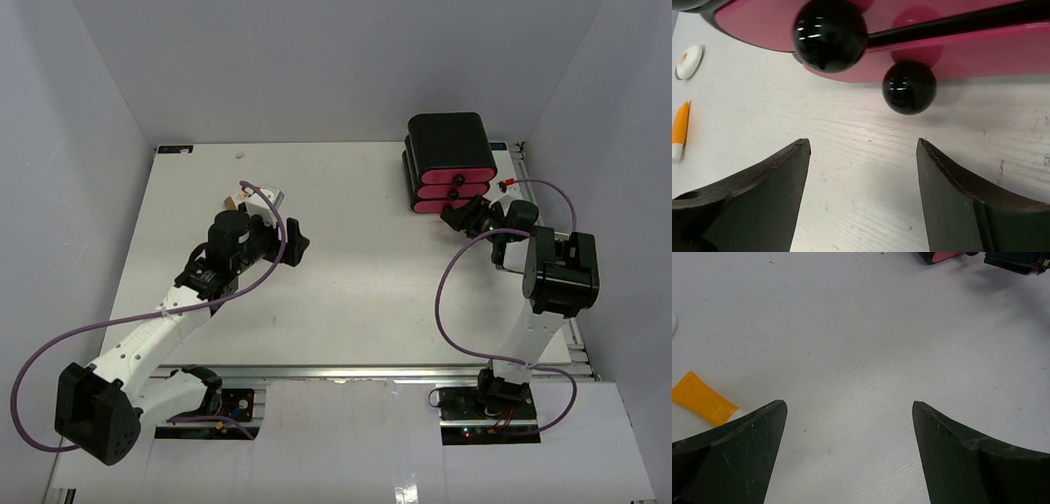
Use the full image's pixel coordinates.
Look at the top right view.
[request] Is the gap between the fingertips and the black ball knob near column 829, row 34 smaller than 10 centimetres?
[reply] Yep.
